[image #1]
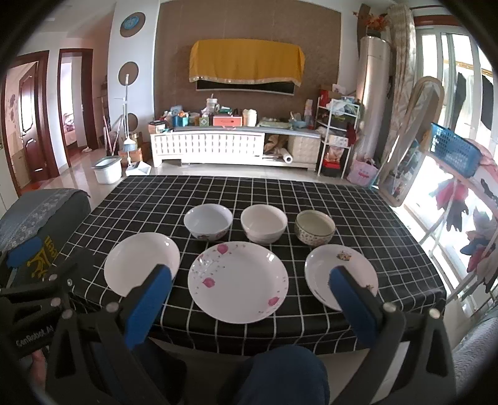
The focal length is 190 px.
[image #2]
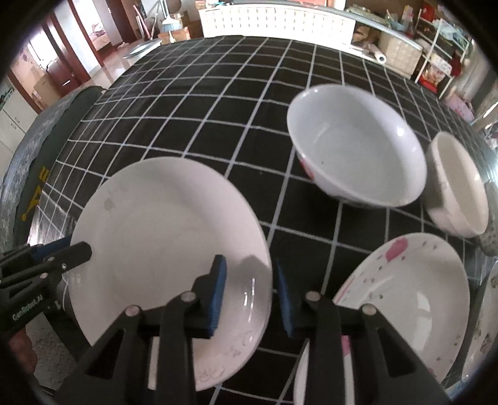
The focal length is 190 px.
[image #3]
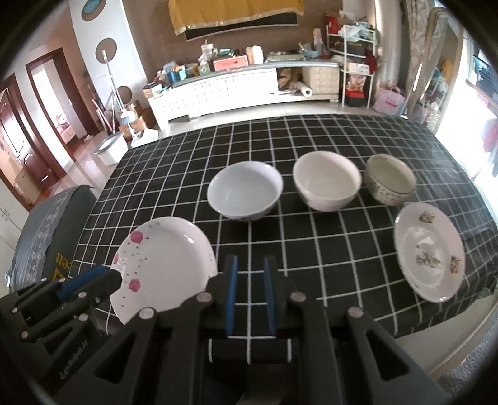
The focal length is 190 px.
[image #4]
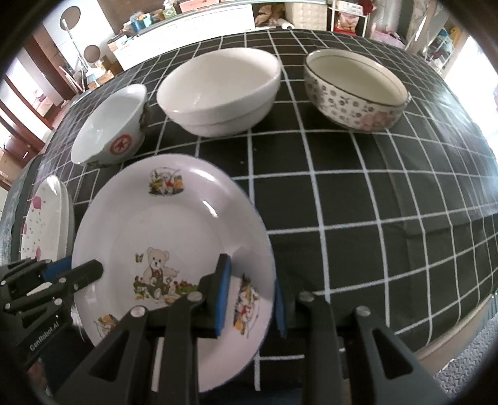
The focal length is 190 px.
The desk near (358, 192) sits 0.116 metres from the camera.
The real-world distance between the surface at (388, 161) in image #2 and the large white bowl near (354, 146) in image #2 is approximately 0.030 metres.
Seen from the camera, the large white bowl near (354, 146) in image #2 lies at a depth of 0.125 metres.
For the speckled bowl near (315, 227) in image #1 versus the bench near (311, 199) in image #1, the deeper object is the bench.
